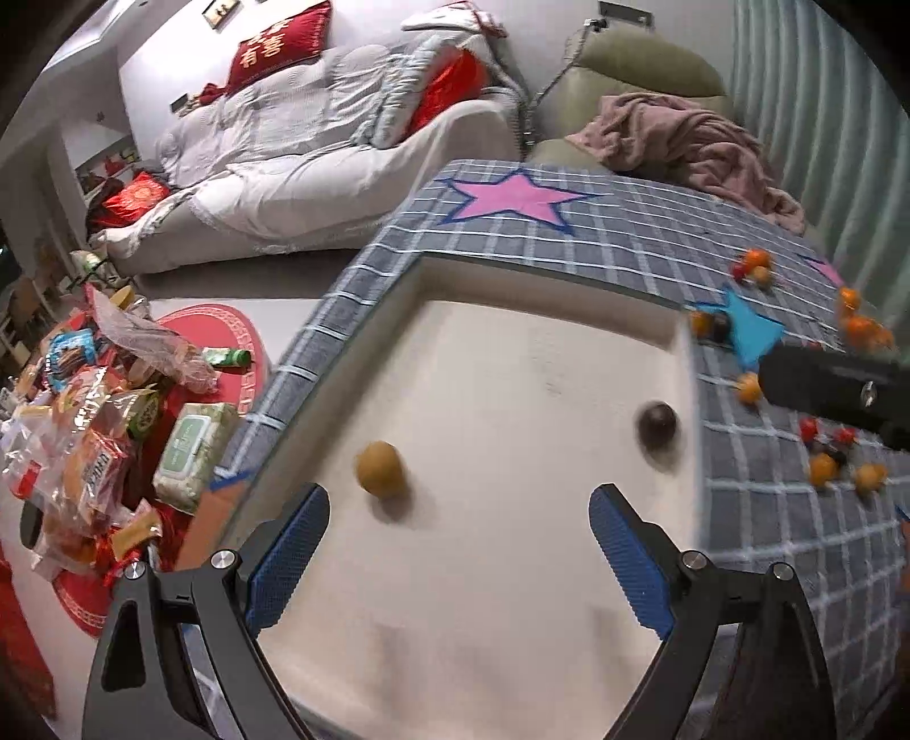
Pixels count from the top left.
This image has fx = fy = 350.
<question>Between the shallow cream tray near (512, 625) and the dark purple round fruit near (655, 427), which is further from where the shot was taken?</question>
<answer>Probably the dark purple round fruit.</answer>
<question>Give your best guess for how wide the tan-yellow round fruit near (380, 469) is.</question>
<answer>The tan-yellow round fruit near (380, 469): about 2 cm.</answer>
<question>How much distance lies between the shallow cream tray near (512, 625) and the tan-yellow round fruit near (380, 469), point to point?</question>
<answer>Approximately 10 cm.</answer>
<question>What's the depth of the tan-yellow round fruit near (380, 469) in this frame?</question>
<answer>Roughly 16 cm.</answer>
